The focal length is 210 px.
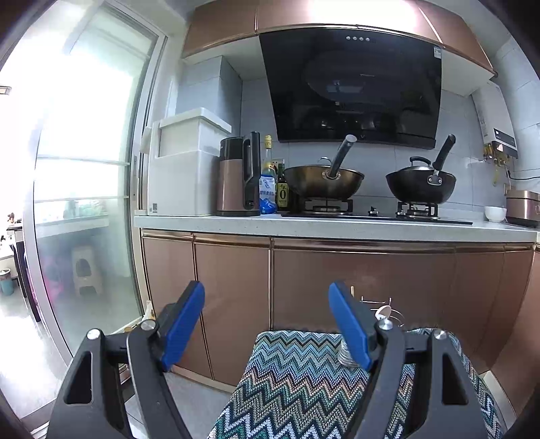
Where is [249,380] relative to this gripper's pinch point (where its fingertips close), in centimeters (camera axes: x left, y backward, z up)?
(3.9, -23.0, -29.9)

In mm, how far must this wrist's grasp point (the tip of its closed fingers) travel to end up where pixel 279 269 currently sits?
446

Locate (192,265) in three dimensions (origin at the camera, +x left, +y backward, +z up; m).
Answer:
(0.249, -0.649, -0.127)

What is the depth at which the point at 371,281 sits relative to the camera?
50.2 centimetres

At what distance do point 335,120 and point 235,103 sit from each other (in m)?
0.566

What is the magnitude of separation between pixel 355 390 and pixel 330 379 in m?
0.068

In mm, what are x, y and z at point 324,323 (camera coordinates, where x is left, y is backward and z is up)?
(-170, -554, -286)

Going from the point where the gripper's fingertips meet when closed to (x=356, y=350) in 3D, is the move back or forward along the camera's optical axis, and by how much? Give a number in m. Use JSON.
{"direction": "back", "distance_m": 0.060}

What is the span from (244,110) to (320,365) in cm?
128.3

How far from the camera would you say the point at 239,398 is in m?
0.311

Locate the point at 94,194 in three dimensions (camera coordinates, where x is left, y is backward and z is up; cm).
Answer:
(74.8, -65.5, 14.5)

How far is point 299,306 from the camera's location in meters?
0.567

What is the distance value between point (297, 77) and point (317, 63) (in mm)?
119

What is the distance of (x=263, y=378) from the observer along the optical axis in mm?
373

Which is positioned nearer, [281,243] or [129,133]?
[281,243]

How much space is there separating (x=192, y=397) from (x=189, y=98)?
143.9 centimetres

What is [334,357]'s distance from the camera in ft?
1.431

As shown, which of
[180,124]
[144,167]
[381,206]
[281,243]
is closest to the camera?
[281,243]

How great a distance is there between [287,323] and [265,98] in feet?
3.826

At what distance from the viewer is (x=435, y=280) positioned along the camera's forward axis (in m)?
0.445

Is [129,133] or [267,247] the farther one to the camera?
[129,133]

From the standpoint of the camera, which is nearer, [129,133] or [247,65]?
[129,133]

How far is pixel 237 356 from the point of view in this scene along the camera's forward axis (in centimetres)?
65.6

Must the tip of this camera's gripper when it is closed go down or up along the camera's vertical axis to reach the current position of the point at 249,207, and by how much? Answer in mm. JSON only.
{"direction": "up", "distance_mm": 95}

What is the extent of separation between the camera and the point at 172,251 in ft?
2.180

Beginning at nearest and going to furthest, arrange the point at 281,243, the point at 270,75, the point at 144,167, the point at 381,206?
the point at 281,243, the point at 270,75, the point at 144,167, the point at 381,206

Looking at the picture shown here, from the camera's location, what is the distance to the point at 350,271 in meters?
0.515
